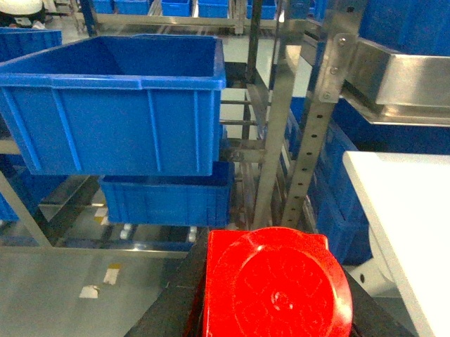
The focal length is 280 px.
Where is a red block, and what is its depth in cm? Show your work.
Pixel: (274, 288)
Endpoints: (206, 281), (346, 281)
Size in pixels = 346 − 206 = 140 px
Actual size ≈ 3.3 cm
Depth = focal length × actual size ÷ size in pixels = 280 × 3.3 ÷ 140 = 6.6 cm
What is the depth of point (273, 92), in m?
0.56
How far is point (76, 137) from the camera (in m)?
0.45
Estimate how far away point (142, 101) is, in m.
0.41
